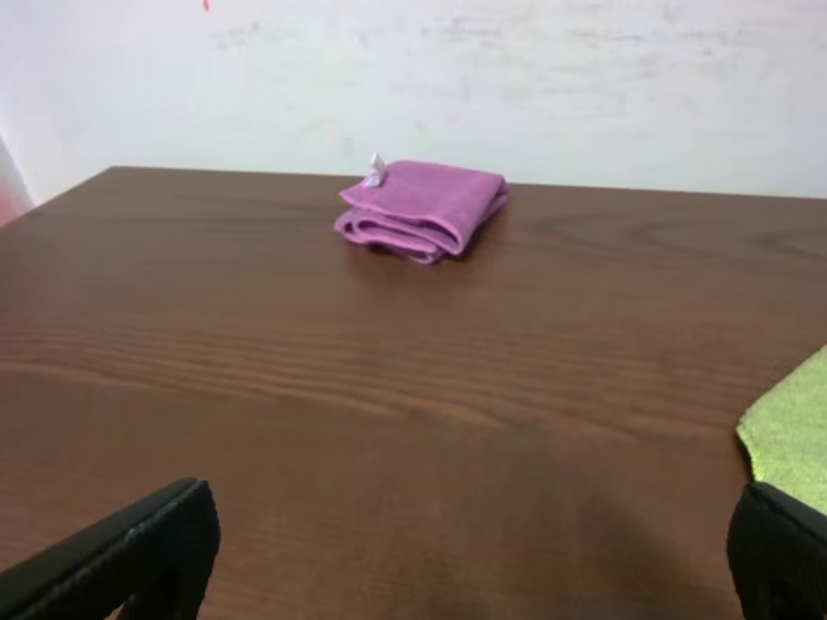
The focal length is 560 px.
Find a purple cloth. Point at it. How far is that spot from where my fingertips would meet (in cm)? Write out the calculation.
Where the fingertips would meet: pixel (464, 509), depth ≈ 9.5 cm
Purple cloth: pixel (417, 216), depth ≈ 45.1 cm
Forward = object depth - fingertip depth = 45.1 - 9.5 = 35.6 cm
Right of the fingertips ≈ -4.1 cm
Down from the fingertips ≈ -11.0 cm
Distance = √(forward² + right² + down²) = √(35.6² + (-4.1)² + (-11.0)²) = 37.5 cm
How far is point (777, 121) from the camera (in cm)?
55.6
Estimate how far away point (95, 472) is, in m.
0.299
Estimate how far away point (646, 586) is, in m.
0.244
